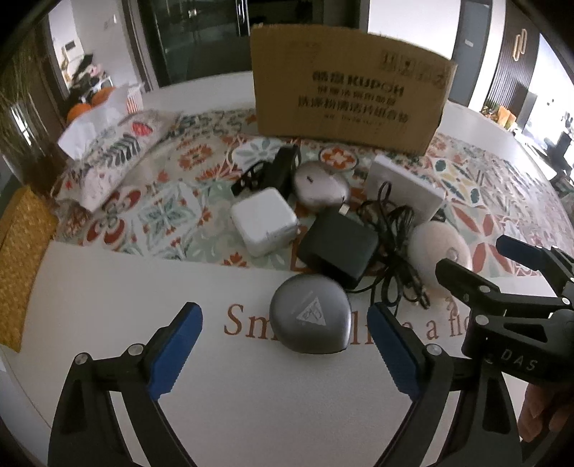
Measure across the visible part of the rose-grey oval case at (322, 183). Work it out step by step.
Physical size ~ 4.9 cm
Edges: (293, 192), (344, 177)
Size in pixels = sqrt((344 - 293)**2 + (192 - 177)**2) = 53 px
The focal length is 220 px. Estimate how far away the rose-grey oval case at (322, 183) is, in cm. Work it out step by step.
Depth = focal length * physical size / size in pixels = 220 * 4.9 / 53 = 20.3 cm
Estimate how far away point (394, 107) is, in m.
0.20
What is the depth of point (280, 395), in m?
0.13
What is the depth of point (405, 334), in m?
0.07
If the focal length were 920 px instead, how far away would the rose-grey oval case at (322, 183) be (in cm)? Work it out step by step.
Depth = focal length * physical size / size in pixels = 920 * 4.9 / 53 = 85.1 cm
